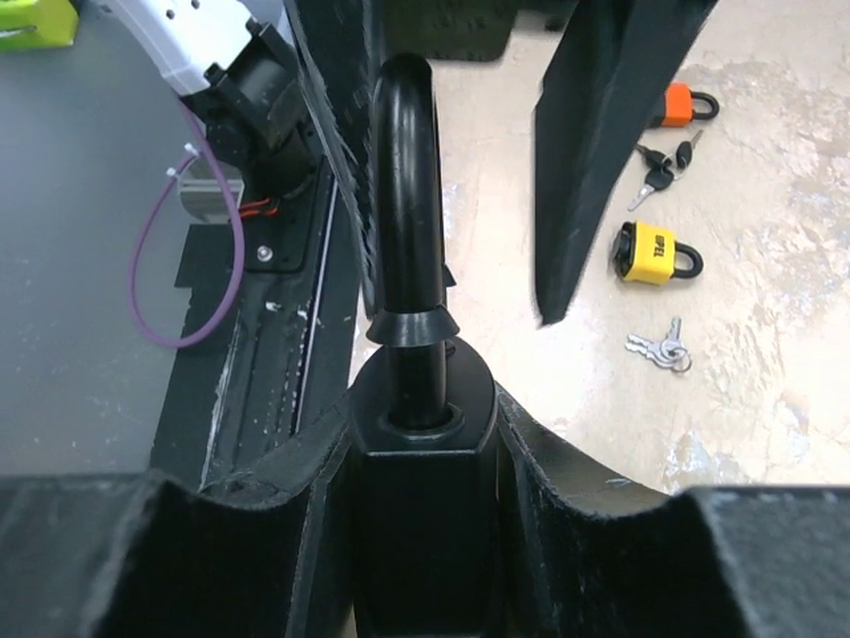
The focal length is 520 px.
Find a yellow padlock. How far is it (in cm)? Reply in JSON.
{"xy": [647, 249], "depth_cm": 41.9}
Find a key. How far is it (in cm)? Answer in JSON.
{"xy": [659, 178], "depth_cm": 47.0}
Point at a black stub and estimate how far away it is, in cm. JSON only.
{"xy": [432, 326], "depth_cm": 8.6}
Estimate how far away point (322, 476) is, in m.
0.079
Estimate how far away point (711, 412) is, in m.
0.396
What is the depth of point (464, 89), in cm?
53.3
